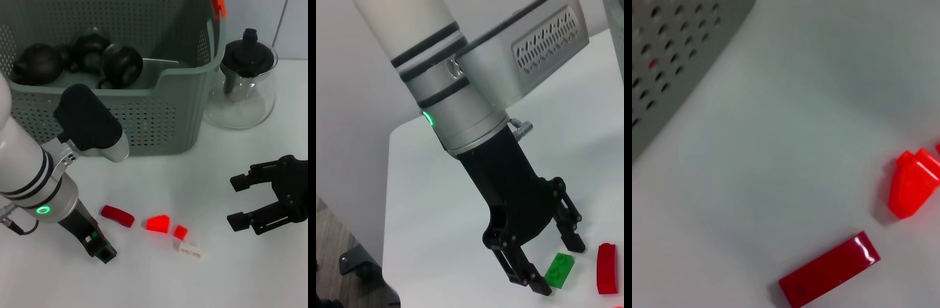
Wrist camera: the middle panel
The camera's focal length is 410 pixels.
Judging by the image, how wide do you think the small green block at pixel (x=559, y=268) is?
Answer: Around 1.7 cm
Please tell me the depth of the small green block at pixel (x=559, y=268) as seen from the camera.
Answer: Around 38.0 cm
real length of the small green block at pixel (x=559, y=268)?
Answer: Around 3.4 cm
